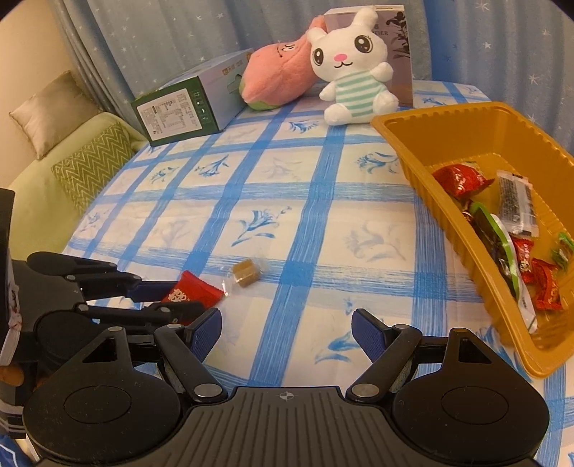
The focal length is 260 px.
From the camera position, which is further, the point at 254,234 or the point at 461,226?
the point at 254,234

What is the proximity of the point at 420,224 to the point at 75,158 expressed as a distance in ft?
4.374

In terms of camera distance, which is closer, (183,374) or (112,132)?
(183,374)

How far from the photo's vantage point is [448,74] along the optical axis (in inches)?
18.16

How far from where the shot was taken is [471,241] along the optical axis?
0.457ft

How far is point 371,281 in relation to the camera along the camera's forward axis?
21.5 centimetres

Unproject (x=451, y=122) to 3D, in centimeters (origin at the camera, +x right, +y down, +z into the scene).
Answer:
(19.2, -14.6, 24.4)

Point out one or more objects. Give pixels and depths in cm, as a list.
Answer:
- tray (423, 172): 18.4 cm
- grey box (398, 46): 31.3 cm

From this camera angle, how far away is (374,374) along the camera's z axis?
2.49 inches

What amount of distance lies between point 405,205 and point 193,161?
348 mm

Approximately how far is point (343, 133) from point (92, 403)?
40.6cm

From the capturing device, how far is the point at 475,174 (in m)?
0.207

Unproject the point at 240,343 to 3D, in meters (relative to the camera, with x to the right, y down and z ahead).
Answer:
(-0.037, 0.078, 0.209)

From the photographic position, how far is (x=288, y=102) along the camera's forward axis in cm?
50.5

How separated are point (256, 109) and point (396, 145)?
38.1 cm

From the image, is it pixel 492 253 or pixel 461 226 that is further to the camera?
pixel 492 253

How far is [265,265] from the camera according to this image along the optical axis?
0.836ft

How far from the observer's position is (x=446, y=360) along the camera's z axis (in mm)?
63
